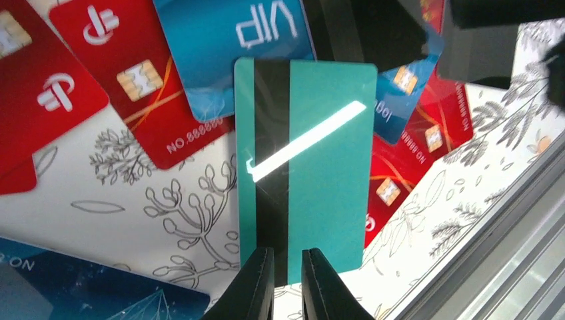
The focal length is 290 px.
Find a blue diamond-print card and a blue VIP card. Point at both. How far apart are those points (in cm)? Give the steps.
Blue diamond-print card: at (57, 287), depth ≈ 8.5 cm
Blue VIP card: at (218, 30), depth ≈ 9.0 cm
Difference across the image ≈ 9.2 cm
Depth difference = 9.0 - 8.5 = 0.5 cm
Distance = sqrt(difference across the image^2 + depth difference^2) = sqrt(9.2^2 + 0.5^2) = 9.2 cm
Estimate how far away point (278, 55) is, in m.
0.097
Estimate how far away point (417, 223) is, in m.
0.139
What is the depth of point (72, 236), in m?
0.086
